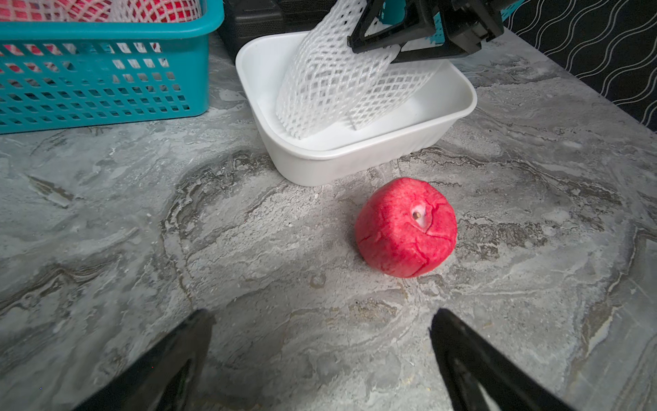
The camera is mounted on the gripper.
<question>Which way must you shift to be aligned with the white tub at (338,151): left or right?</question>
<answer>Right.</answer>
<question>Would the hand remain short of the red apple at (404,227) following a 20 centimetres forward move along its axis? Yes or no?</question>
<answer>No.</answer>
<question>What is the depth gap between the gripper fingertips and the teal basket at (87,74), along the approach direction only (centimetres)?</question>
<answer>14.6 centimetres.</answer>
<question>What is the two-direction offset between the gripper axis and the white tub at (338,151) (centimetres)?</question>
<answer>1.2 centimetres to the right; 3.4 centimetres up.</answer>
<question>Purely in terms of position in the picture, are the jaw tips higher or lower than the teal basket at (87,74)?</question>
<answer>Lower.</answer>
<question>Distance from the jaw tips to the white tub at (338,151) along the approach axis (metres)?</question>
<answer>0.114 metres.</answer>
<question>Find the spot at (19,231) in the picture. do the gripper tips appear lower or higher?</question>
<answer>Lower.</answer>
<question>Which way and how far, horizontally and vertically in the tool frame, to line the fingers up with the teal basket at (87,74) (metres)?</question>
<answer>0.192 metres to the left; 0.085 metres up.</answer>
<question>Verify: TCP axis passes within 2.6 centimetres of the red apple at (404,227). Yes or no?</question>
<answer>No.</answer>
